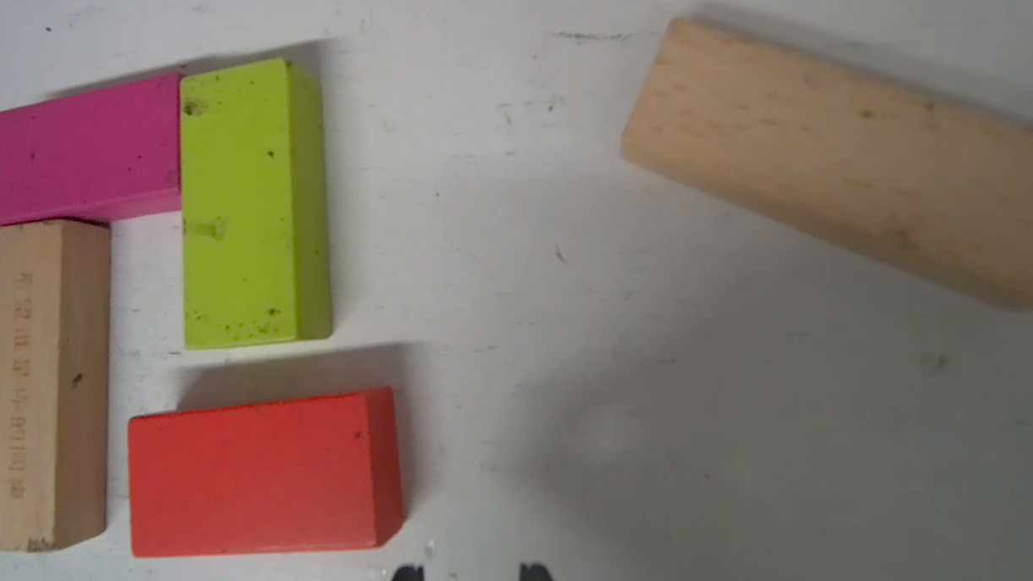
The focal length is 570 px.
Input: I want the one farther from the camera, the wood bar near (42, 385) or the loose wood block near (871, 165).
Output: the wood bar
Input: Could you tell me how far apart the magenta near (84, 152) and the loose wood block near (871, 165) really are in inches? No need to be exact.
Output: 7 inches
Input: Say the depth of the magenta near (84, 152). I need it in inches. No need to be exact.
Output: 6 inches
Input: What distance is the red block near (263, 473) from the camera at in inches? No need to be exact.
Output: 5 inches
